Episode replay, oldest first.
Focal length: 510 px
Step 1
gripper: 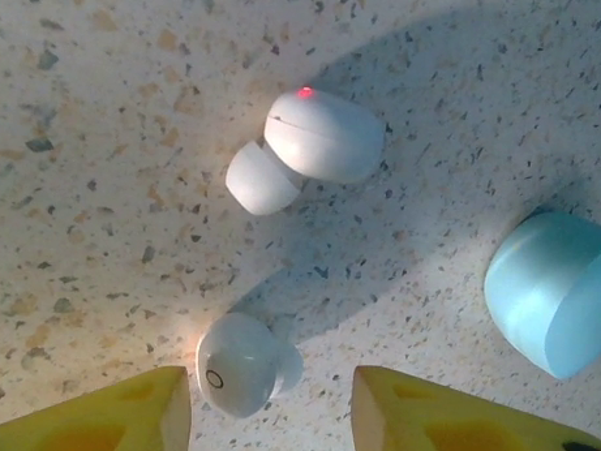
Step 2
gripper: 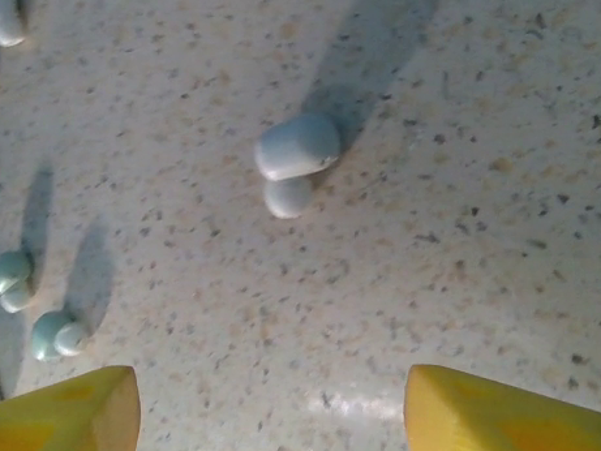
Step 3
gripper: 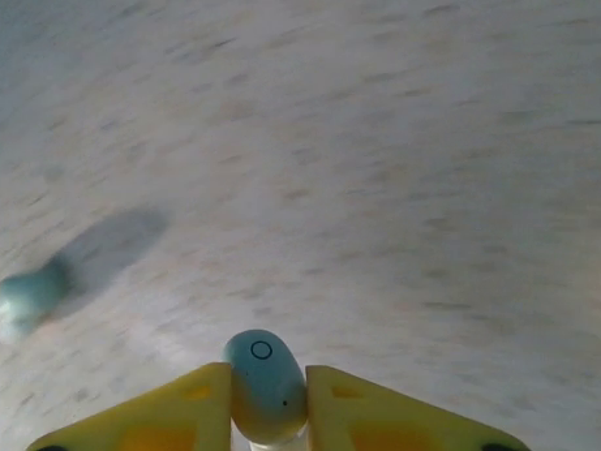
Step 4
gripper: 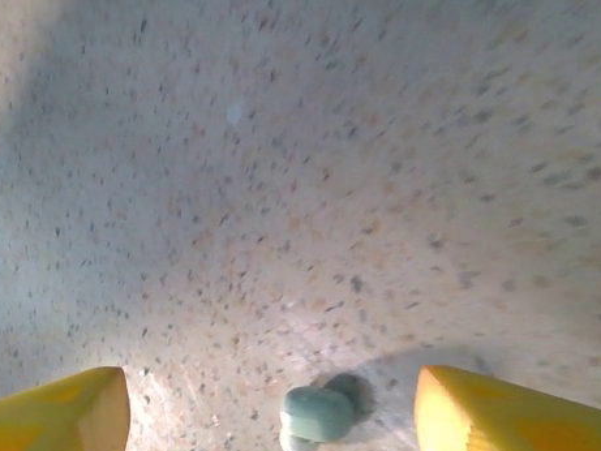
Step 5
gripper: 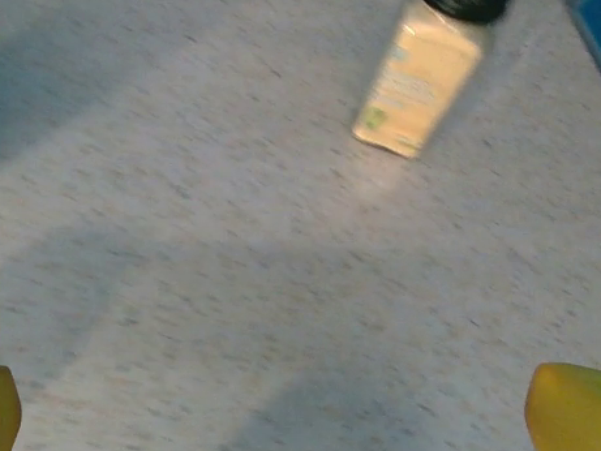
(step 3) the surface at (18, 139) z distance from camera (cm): 16
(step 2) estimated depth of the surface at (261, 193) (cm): 14
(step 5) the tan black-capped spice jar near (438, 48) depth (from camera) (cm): 23
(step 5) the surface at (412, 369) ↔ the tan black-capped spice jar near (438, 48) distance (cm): 15
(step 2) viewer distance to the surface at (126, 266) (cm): 18
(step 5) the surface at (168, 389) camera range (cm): 21
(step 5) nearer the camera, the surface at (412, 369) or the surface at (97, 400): surface at (97, 400)
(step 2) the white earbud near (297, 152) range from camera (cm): 12
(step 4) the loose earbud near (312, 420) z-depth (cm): 15
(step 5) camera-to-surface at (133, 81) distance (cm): 29
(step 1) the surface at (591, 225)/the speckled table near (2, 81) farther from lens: surface at (591, 225)
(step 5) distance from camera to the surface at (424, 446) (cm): 22
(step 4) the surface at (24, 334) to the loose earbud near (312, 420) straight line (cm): 18
